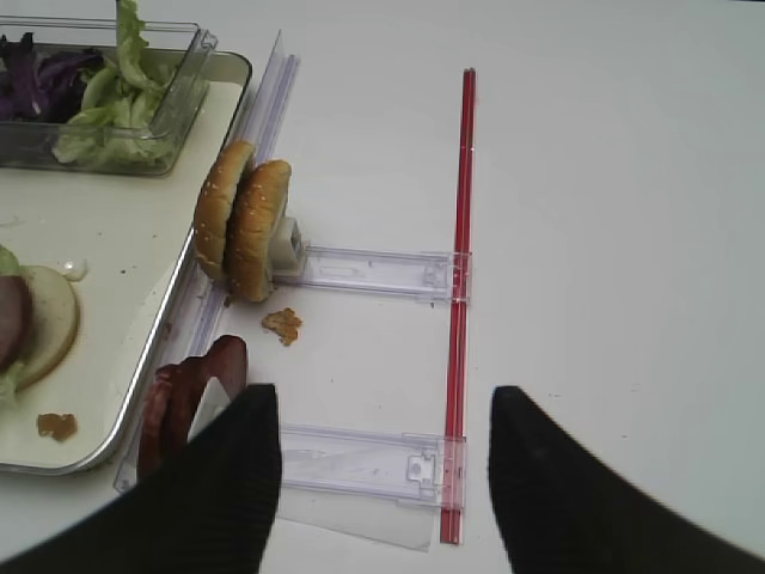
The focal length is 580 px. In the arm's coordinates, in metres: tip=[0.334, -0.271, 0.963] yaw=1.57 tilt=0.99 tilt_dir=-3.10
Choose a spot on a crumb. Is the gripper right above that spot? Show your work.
Crumb: at (285, 323)
Spot straight below the gripper: below the image
Error right in the image ≈ -0.077 m
Error up in the image ≈ 0.148 m
Image right, in the arm's axes = (cos(yaw), sin(yaw)) = (cos(1.57), sin(1.57)) = (0.001, 1.000)
Image up, in the arm's axes = (-sin(yaw), cos(yaw)) = (-1.000, 0.001)
Move = error right × image right + error up × image up = -0.077 × (0.001, 1.000) + 0.148 × (-1.000, 0.001) = (-0.148, -0.077) m
New position = tip + move = (0.334, -0.271) + (-0.148, -0.077) = (0.186, -0.348) m
Length of the move = √((-0.148)² + (-0.077)²) = 0.167 m
Lined up (within 0.02 m)? 0.167 ≥ 0.02, so no
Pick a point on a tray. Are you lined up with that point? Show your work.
Tray: at (117, 224)
Spot straight below the gripper: below the image
Error right in the image ≈ -0.206 m
Error up in the image ≈ 0.232 m
Image right, in the arm's axes = (cos(yaw), sin(yaw)) = (cos(1.57), sin(1.57)) = (0.001, 1.000)
Image up, in the arm's axes = (-sin(yaw), cos(yaw)) = (-1.000, 0.001)
Move = error right × image right + error up × image up = -0.206 × (0.001, 1.000) + 0.232 × (-1.000, 0.001) = (-0.232, -0.206) m
New position = tip + move = (0.334, -0.271) + (-0.232, -0.206) = (0.102, -0.477) m
Length of the move = √((-0.232)² + (-0.206)²) = 0.310 m
Lined up (within 0.02 m)? 0.310 ≥ 0.02, so no
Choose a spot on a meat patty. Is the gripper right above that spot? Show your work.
Meat patty: at (17, 310)
Spot straight below the gripper: below the image
Error right in the image ≈ -0.223 m
Error up in the image ≈ 0.136 m
Image right, in the arm's axes = (cos(yaw), sin(yaw)) = (cos(1.57), sin(1.57)) = (0.001, 1.000)
Image up, in the arm's axes = (-sin(yaw), cos(yaw)) = (-1.000, 0.001)
Move = error right × image right + error up × image up = -0.223 × (0.001, 1.000) + 0.136 × (-1.000, 0.001) = (-0.136, -0.223) m
New position = tip + move = (0.334, -0.271) + (-0.136, -0.223) = (0.198, -0.494) m
Length of the move = √((-0.136)² + (-0.223)²) = 0.261 m
Lined up (within 0.02 m)? 0.261 ≥ 0.02, so no
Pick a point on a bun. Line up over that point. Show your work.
Bun: at (219, 188)
Spot straight below the gripper: below the image
Error right in the image ≈ -0.098 m
Error up in the image ≈ 0.182 m
Image right, in the arm's axes = (cos(yaw), sin(yaw)) = (cos(1.57), sin(1.57)) = (0.001, 1.000)
Image up, in the arm's axes = (-sin(yaw), cos(yaw)) = (-1.000, 0.001)
Move = error right × image right + error up × image up = -0.098 × (0.001, 1.000) + 0.182 × (-1.000, 0.001) = (-0.182, -0.098) m
New position = tip + move = (0.334, -0.271) + (-0.182, -0.098) = (0.152, -0.369) m
Length of the move = √((-0.182)² + (-0.098)²) = 0.207 m
Lined up to begin with (within 0.02 m)? 0.207 ≥ 0.02, so no
